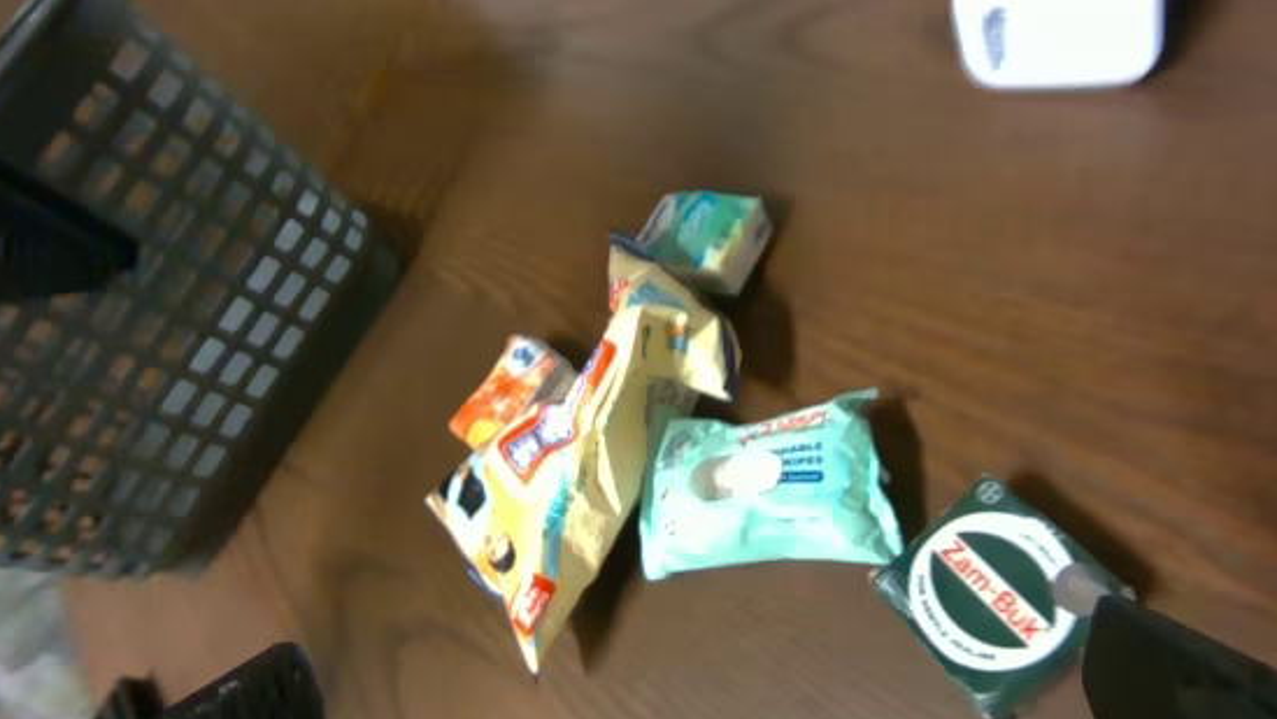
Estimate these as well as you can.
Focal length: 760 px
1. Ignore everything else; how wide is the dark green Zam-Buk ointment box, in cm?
approx. 6.2 centimeters
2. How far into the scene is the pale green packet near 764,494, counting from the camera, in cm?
approx. 31.1 centimeters
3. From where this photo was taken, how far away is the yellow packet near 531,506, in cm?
approx. 33.9 centimeters
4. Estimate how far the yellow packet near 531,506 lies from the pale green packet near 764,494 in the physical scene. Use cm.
approx. 10.5 centimeters
